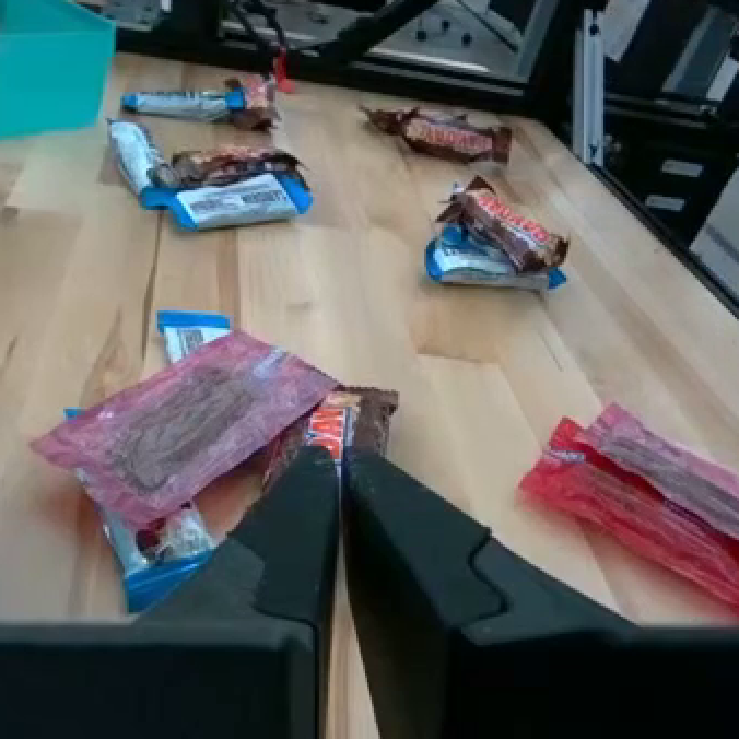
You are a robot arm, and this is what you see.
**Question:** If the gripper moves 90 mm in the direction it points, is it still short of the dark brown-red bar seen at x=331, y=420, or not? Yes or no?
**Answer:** Yes

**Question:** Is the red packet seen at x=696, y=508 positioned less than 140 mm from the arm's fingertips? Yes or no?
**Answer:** No

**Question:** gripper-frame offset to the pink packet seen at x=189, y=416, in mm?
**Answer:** Left 43 mm, down 58 mm and forward 145 mm

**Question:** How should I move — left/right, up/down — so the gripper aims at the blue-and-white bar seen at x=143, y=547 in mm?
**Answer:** Left 52 mm and down 79 mm

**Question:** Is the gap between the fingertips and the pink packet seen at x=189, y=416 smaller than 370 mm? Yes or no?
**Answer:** Yes

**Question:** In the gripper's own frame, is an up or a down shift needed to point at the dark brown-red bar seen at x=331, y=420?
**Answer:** Down

